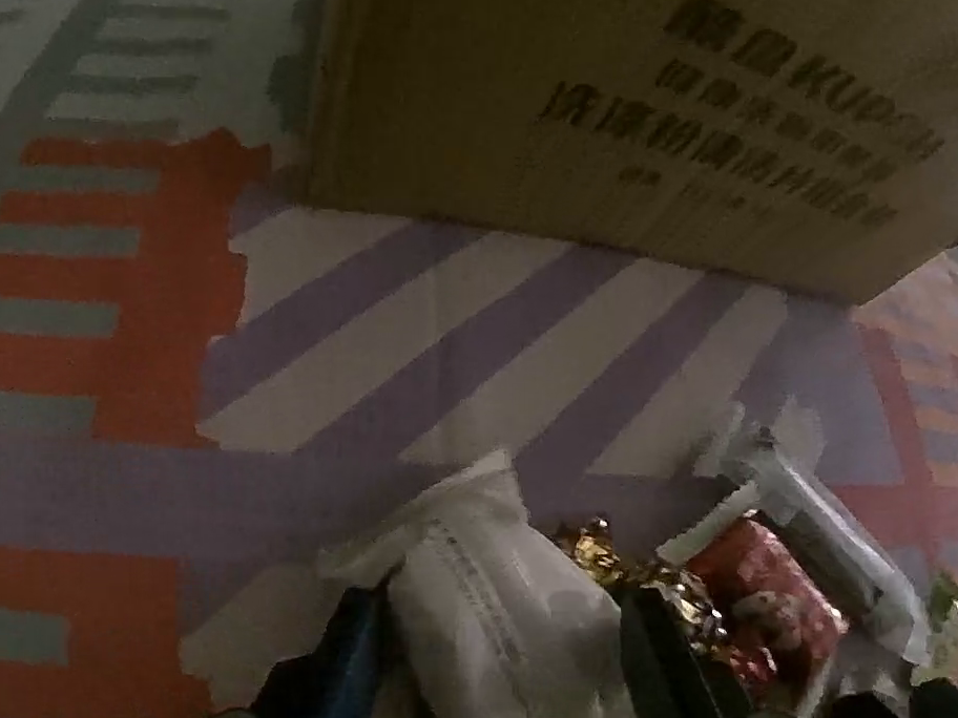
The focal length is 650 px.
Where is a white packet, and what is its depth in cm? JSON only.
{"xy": [508, 635], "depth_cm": 10.7}
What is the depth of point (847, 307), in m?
0.25
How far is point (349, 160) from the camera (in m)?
0.15
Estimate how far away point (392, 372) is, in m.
0.16
